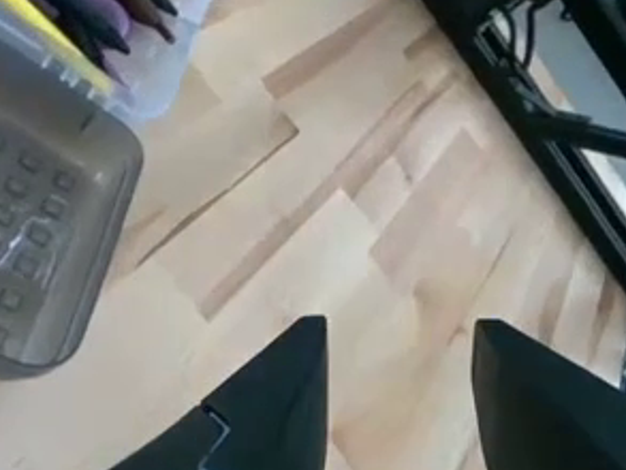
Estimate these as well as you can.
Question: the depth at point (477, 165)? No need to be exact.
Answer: About 60 centimetres.

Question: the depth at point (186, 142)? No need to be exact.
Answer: About 38 centimetres.

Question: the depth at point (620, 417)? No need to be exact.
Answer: About 7 centimetres.

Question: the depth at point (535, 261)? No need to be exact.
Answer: About 61 centimetres.

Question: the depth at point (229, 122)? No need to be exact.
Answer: About 42 centimetres.

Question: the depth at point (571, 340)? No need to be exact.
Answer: About 60 centimetres.

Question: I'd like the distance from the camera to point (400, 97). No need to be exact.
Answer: It's 56 centimetres away.

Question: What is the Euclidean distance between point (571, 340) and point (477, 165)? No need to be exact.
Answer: 17 centimetres or so.

